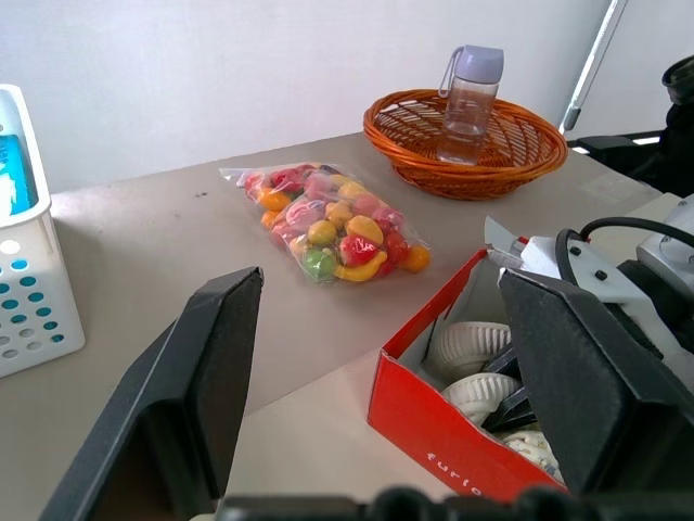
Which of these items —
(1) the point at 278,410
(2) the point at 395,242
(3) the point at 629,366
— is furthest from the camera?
(2) the point at 395,242

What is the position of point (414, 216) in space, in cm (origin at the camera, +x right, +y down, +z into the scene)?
(6.9, -4.9, 45.0)

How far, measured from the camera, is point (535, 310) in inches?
3.38

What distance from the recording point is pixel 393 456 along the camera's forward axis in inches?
10.28

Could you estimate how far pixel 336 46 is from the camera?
0.665 metres

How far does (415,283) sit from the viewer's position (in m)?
0.374

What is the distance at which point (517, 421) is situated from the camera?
0.734 ft

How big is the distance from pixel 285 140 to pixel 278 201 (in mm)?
343

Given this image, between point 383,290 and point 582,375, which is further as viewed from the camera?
point 383,290

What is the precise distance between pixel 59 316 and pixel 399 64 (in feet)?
2.207

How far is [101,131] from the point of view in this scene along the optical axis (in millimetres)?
540

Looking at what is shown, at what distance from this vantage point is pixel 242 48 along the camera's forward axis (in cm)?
59.2

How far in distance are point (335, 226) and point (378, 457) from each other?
17.9 centimetres

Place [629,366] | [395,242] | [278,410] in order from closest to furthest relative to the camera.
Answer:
[629,366] < [278,410] < [395,242]

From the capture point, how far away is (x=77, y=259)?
35.1 cm

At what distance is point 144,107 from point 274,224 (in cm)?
31.9

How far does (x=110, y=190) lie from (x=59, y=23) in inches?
8.29

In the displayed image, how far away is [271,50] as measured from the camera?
2.014ft

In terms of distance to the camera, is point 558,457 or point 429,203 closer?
point 558,457

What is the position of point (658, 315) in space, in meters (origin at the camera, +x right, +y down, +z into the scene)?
(0.153, 0.026, 0.209)

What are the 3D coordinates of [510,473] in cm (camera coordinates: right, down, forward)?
(7.9, 10.3, 20.8)

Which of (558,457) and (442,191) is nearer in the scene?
(558,457)

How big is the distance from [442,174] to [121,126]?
42.1cm
